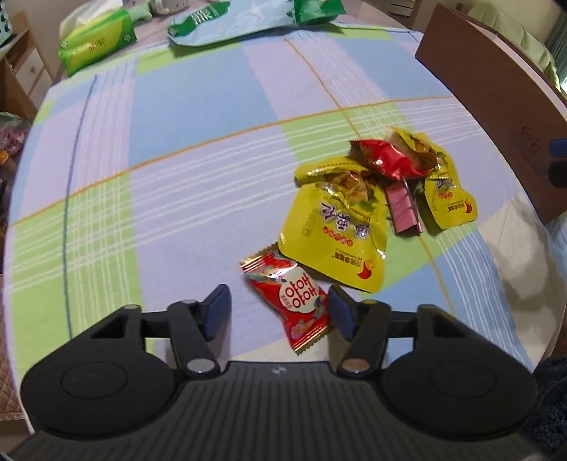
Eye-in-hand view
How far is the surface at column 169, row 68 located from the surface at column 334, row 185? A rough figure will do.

~27 centimetres.

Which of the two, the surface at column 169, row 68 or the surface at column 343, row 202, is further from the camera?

The surface at column 169, row 68.

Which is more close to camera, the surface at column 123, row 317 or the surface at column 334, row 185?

The surface at column 123, row 317.

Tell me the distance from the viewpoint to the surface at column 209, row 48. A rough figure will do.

~30 centimetres.

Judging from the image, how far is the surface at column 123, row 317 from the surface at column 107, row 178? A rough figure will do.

~18 centimetres.

